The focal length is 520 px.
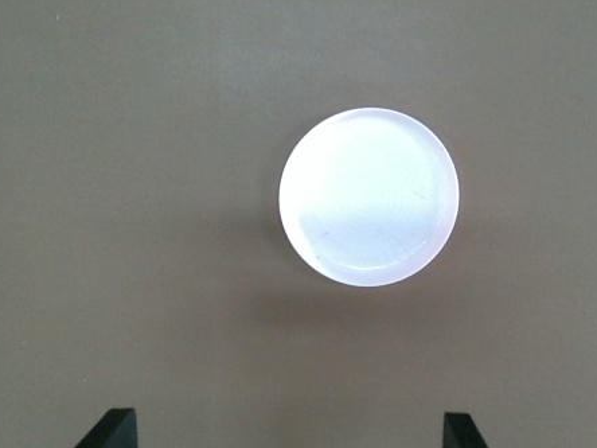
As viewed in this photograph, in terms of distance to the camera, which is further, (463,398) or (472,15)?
(463,398)

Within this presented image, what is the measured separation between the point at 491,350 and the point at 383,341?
0.407 ft

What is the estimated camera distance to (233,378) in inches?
23.44

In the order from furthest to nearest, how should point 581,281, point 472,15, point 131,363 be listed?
point 131,363, point 581,281, point 472,15

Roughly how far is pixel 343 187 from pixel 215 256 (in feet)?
0.513

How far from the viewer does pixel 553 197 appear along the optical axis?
542mm

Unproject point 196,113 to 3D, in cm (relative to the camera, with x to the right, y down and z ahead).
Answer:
(-10.3, -11.3, 54.2)

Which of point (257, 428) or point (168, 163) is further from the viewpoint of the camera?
point (257, 428)

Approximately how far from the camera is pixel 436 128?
53.4cm

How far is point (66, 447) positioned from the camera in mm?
619

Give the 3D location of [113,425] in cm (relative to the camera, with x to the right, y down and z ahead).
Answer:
(-4.8, 5.3, 13.8)

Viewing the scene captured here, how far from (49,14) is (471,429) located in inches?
21.95

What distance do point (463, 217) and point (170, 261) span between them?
320 millimetres

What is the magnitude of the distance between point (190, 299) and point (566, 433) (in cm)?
46.9

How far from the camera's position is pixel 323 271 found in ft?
1.809

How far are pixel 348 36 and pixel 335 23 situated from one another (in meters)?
0.019

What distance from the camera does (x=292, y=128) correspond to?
0.540m

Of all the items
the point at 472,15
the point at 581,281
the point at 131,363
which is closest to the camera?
the point at 472,15

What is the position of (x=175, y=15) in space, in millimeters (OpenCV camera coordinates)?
(-121, -206, 525)

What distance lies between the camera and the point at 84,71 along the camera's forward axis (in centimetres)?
53.8

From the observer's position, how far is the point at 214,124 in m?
0.543

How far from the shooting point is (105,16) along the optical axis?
0.528 m
